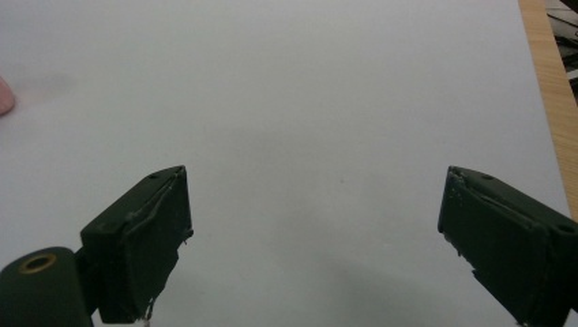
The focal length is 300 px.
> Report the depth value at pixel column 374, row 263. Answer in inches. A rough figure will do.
6
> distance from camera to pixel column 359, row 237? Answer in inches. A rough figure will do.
6
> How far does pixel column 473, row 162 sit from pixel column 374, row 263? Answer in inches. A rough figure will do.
4
